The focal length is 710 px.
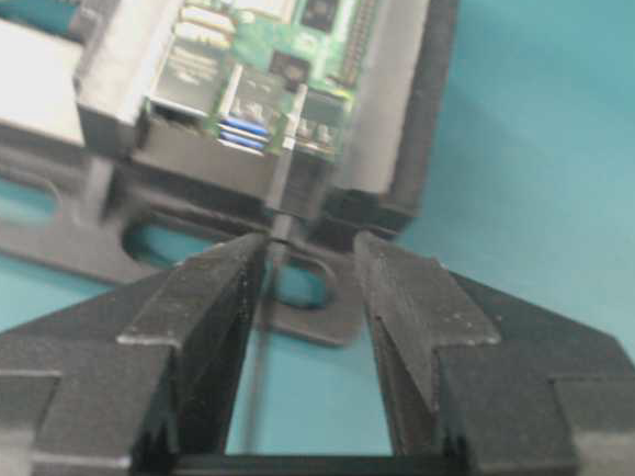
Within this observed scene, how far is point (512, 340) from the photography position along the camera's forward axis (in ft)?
0.294

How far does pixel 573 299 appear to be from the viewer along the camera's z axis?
292mm

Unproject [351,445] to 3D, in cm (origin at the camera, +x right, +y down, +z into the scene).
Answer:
(1.1, 7.0, 24.0)

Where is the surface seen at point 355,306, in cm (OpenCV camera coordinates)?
(1.4, 2.5, 25.5)

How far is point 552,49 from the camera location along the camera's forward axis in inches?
13.87

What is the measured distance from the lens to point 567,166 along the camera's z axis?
319 mm

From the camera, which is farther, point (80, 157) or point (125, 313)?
point (80, 157)

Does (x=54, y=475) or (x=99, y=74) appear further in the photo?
(x=99, y=74)

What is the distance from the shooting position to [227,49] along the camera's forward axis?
0.702 feet

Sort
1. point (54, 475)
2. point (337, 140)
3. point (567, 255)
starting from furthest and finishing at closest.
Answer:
point (567, 255), point (337, 140), point (54, 475)

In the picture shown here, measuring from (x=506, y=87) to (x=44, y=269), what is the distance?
0.715ft

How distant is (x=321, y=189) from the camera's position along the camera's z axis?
0.667ft

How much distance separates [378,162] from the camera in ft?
0.728

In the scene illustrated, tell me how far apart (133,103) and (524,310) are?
14.3 cm

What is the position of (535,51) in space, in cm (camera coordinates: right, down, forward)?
(10.7, -9.2, 34.9)

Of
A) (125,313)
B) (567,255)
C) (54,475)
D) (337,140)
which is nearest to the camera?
(54,475)

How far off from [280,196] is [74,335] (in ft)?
0.381

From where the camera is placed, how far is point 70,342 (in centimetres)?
8.7

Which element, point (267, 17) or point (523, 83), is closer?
point (267, 17)

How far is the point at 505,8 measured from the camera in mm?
358

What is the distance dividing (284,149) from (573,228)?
16.0 centimetres

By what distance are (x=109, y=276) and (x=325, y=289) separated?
7.7 cm
